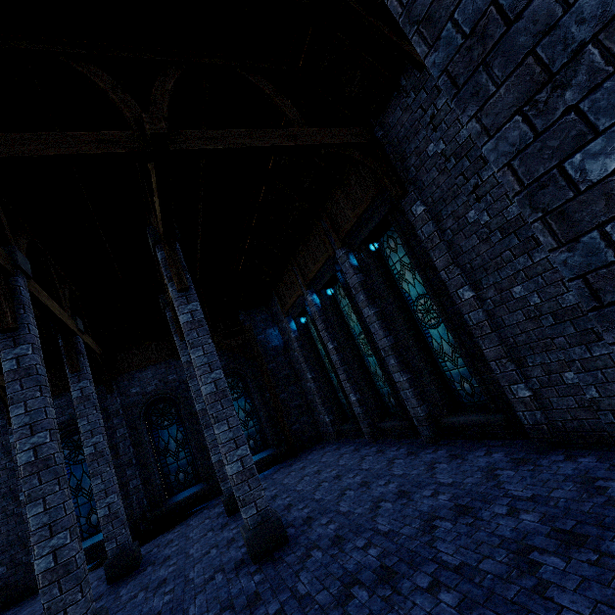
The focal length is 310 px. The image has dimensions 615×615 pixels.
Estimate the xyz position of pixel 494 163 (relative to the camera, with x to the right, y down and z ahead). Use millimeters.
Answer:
(1116, -863, 1867)

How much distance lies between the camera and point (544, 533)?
3497 mm

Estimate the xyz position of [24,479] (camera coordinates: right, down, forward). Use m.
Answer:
(-4.60, 2.80, 5.13)

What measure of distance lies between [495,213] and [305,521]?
6948 mm

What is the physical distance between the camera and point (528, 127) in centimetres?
167

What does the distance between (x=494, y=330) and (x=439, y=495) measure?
301 cm

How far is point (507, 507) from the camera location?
4203 mm

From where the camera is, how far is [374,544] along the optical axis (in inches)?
185

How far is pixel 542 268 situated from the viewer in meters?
4.75

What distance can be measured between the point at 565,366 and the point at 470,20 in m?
5.01

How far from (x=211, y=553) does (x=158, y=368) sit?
26.8 feet

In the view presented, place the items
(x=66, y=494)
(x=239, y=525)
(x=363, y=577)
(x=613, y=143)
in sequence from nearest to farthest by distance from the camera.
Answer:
(x=613, y=143), (x=363, y=577), (x=66, y=494), (x=239, y=525)

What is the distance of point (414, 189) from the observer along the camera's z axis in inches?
250

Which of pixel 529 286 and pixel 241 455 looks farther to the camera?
pixel 241 455

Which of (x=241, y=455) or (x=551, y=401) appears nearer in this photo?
(x=551, y=401)

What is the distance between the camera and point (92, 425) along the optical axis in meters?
8.91

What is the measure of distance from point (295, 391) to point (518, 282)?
1152 cm

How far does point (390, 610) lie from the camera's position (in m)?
3.36

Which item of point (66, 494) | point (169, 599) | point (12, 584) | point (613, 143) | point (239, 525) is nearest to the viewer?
point (613, 143)

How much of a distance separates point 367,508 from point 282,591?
2.08 m

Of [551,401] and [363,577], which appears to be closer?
[363,577]

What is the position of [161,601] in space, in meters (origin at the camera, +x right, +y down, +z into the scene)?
(-2.70, 5.44, 5.80)

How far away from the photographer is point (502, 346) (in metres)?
5.57
